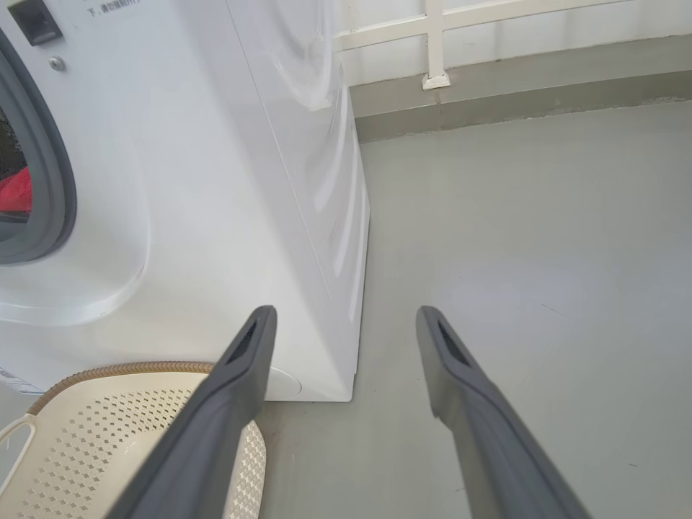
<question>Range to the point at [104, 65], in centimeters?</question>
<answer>18.5</answer>
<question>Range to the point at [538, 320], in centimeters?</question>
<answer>50.3</answer>
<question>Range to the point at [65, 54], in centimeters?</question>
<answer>19.7</answer>
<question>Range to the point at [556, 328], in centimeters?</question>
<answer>48.7</answer>
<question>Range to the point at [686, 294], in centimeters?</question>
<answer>48.3</answer>
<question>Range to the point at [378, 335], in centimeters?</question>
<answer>53.6</answer>
